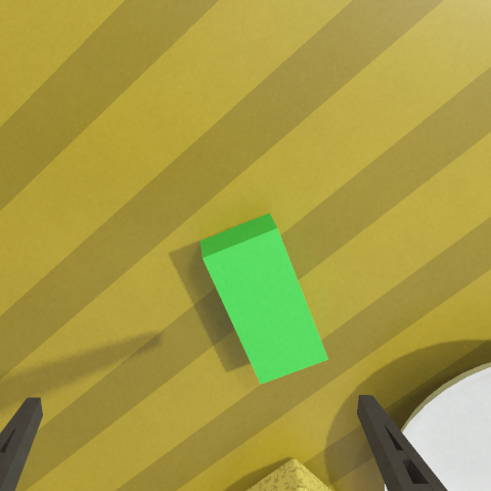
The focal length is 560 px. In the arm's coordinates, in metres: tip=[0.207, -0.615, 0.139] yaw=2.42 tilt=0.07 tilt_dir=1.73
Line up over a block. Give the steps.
Block: pixel (263, 298)
Where the gripper would land: (188, 284)
Error right in the picture ≈ 0.031 m
Error up in the picture ≈ 0.002 m
Picture right, in the arm's axes = (cos(yaw), sin(yaw)) = (cos(2.42), sin(2.42)) = (-0.751, 0.661)
Picture up, in the arm's axes = (-sin(yaw), cos(yaw)) = (-0.661, -0.751)
Move = error right · picture right + error up · picture up = 0.031 · (-0.751, 0.661) + 0.002 · (-0.661, -0.751) = (-0.025, 0.019) m
Goal = tip + move = (0.207, -0.615) + (-0.025, 0.019) = (0.182, -0.596) m
Distance to move = √((-0.025)² + 0.019²) = 0.031 m
Lined up already (within 0.02 m)? 0.031 ≥ 0.02, so no
